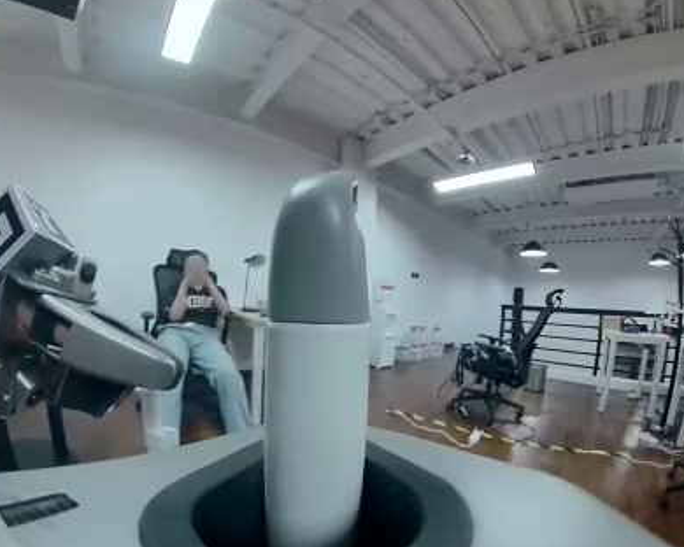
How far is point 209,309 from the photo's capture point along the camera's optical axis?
201.6cm

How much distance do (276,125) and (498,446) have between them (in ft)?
13.116

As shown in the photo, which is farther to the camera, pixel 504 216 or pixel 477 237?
pixel 477 237

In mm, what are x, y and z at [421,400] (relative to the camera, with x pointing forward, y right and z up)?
(2693, 889, -1374)

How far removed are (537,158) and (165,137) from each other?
5.127 m

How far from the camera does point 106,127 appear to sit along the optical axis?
5.915 feet

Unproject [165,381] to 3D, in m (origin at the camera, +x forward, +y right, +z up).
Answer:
(0.159, -0.127, -0.079)

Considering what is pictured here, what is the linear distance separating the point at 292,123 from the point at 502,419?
13.483ft

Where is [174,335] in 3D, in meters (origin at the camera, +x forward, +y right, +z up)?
(1.556, -1.126, -0.424)

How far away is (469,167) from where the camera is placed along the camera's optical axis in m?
4.252

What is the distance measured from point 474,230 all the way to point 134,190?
722.8cm

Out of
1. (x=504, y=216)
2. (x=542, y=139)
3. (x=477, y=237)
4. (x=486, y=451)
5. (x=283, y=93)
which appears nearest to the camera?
(x=486, y=451)

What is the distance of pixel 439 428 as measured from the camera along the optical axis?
2.018 meters

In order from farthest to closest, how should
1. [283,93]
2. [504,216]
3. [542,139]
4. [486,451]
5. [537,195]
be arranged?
1. [504,216]
2. [537,195]
3. [542,139]
4. [283,93]
5. [486,451]

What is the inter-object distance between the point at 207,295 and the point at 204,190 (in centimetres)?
123.7

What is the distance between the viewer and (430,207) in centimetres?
552.1

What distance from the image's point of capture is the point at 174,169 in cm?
230.5

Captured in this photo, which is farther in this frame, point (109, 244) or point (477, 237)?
point (477, 237)

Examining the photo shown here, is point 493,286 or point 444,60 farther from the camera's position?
point 493,286

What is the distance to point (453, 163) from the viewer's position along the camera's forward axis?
4.204 meters

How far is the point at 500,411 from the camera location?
7.848 feet

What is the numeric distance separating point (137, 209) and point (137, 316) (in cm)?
104.9

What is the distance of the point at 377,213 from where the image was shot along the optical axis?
4.444m
